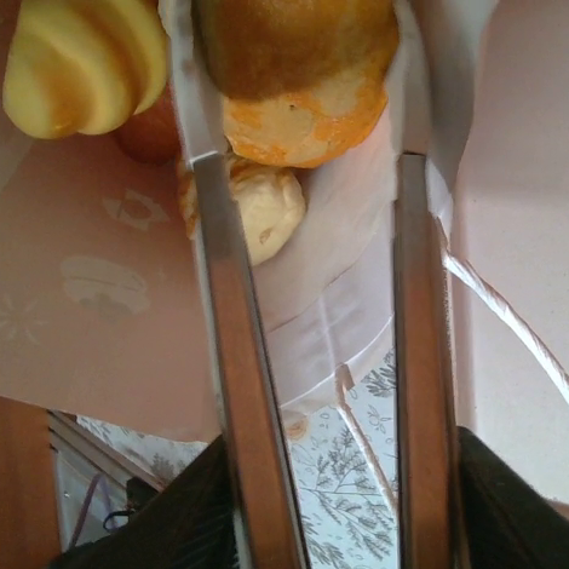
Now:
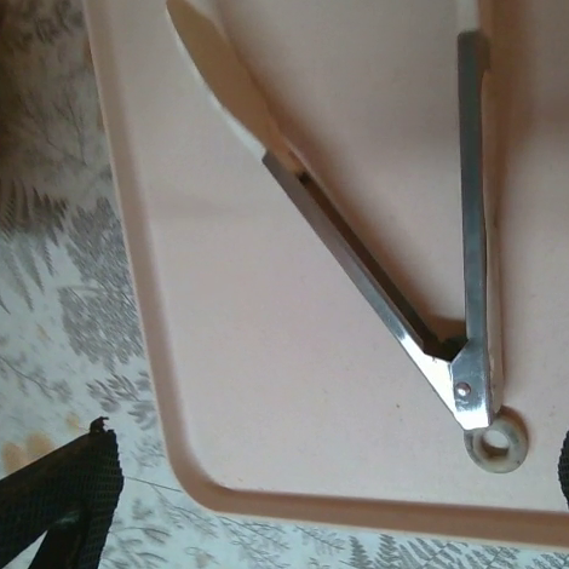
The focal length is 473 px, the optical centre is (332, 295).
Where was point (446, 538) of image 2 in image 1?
out of view
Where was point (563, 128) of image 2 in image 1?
out of view
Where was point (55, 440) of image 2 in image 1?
[306, 406]
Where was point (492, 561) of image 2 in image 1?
out of view
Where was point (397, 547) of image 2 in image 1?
out of view
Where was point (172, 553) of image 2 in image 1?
hidden
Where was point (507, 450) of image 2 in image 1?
out of view
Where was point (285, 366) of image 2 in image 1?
out of view
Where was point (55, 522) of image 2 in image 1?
on the gripper
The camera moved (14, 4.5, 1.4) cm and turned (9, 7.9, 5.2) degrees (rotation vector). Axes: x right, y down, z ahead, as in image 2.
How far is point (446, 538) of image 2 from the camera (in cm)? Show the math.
Match in image 1: out of view, so can't triangulate
Depth ~ 19.7 cm
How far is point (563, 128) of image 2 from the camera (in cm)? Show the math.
Match in image 1: out of view, so can't triangulate
Depth ~ 16.6 cm
